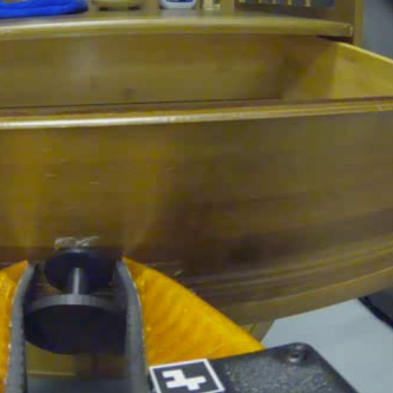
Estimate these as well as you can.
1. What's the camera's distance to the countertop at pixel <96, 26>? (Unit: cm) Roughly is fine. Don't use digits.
Twenty-eight centimetres.
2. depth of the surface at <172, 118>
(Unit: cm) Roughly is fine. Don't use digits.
Thirteen centimetres.
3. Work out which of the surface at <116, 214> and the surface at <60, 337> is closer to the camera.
The surface at <60, 337>.
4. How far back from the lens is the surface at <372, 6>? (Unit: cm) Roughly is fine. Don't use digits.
Seventy-nine centimetres.
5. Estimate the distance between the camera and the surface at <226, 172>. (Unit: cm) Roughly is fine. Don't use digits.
Fourteen centimetres.
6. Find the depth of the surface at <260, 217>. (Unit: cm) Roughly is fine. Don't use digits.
Sixteen centimetres.
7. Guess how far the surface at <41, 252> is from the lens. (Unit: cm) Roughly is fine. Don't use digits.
Fourteen centimetres.
